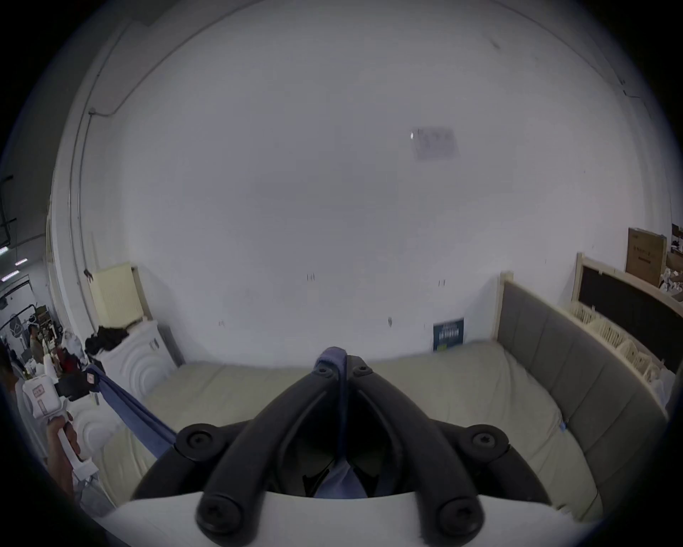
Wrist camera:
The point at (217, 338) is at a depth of 112.8 cm.
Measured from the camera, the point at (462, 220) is 79.9 cm away.
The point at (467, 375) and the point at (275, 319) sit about 97.2 cm from each other.
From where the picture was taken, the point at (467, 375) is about 68.8 cm away.
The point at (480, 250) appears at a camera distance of 82.2 cm.
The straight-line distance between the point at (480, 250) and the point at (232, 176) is 128.1 cm.
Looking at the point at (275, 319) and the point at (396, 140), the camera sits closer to the point at (396, 140).
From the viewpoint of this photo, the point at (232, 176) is 85.5 cm away.
